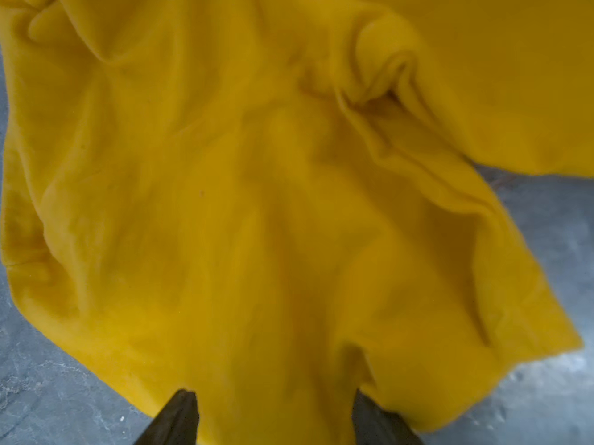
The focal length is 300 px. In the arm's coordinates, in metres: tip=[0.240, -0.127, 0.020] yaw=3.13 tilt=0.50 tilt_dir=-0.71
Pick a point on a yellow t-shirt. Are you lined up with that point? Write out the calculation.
Yellow t-shirt: pixel (264, 244)
Where the gripper would land: (282, 387)
Gap right in the picture ≈ -0.009 m
Gap up in the picture ≈ 0.044 m
Picture right, in the arm's axes = (cos(yaw), sin(yaw)) = (cos(3.13), sin(3.13)) = (-1.000, 0.012)
Picture up, in the arm's axes = (-sin(yaw), cos(yaw)) = (-0.012, -1.000)
Move = gap right × picture right + gap up × picture up = -0.009 × (-1.000, 0.012) + 0.044 × (-0.012, -1.000) = (0.008, -0.044) m
Goal = tip + move = (0.240, -0.127) + (0.008, -0.044) = (0.248, -0.171) m
Distance to move = √(0.008² + (-0.044)²) = 0.045 m
Lined up (within 0.02 m)? 0.045 ≥ 0.02, so no
